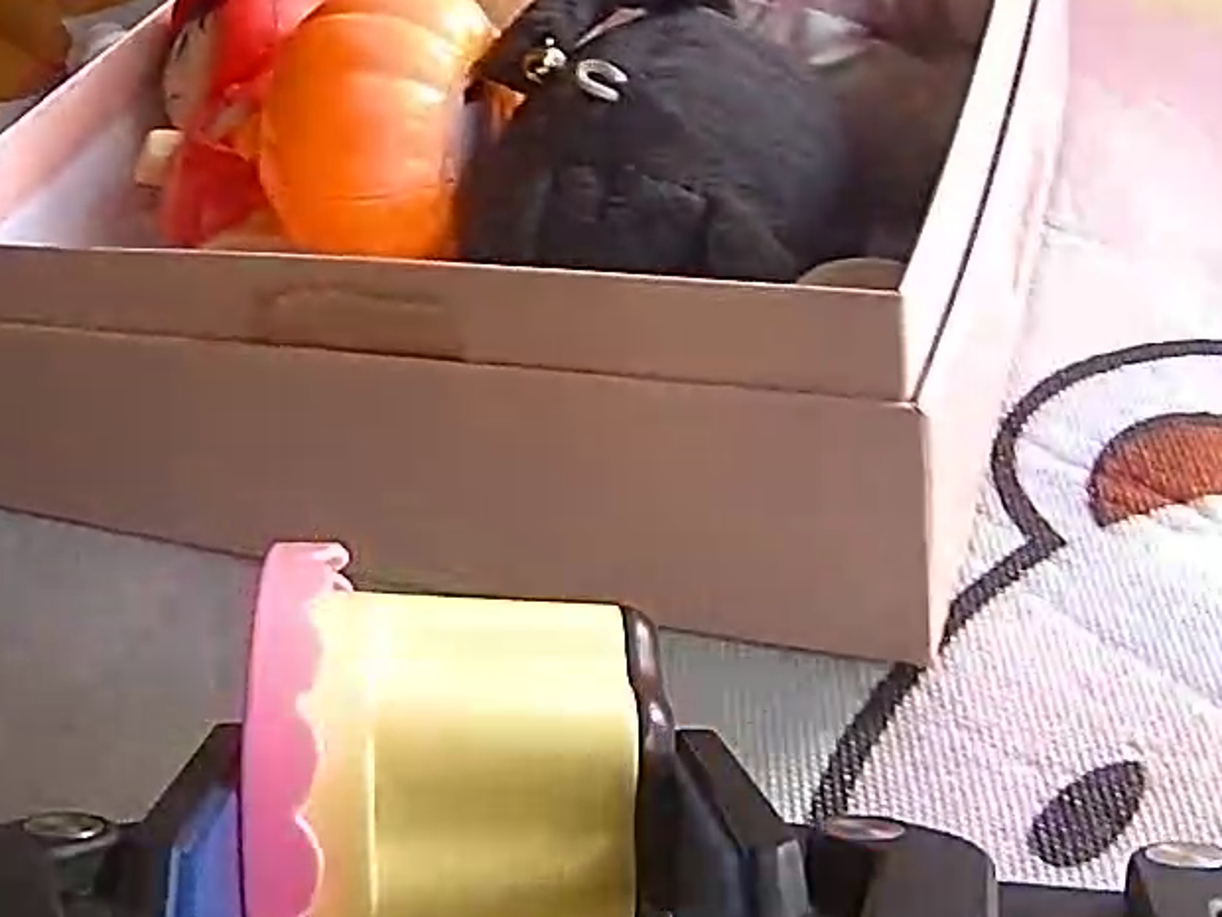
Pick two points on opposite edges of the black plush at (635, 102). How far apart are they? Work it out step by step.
Physical size ≈ 5.6 cm
Edges: (521, 96), (840, 114)
Apparent size = √((840 − 521)² + (114 − 96)²) = 320 px
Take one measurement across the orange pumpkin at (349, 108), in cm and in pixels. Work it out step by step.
Physical size ≈ 3.7 cm
Edges: (266, 91), (470, 134)
Apparent size = √((470 − 266)² + (134 − 91)²) = 208 px
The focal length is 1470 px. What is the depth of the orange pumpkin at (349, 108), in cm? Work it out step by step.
Depth = focal length × physical size ÷ apparent size = 1470 × 3.7 ÷ 208 = 26.1 cm
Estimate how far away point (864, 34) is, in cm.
30.0
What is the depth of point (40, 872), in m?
0.088
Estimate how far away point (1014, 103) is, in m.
0.250
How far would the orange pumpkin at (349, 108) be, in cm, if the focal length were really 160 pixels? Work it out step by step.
Depth = focal length × physical size ÷ apparent size = 160 × 3.7 ÷ 208 = 2.8 cm
